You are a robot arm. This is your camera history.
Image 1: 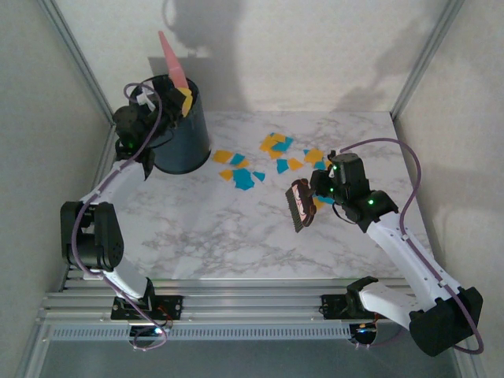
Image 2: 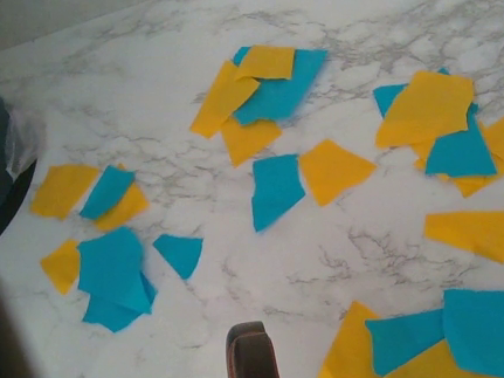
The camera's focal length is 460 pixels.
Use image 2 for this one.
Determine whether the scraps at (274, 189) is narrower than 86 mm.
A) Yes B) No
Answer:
A
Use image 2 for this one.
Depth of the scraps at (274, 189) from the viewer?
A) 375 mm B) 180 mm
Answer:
A
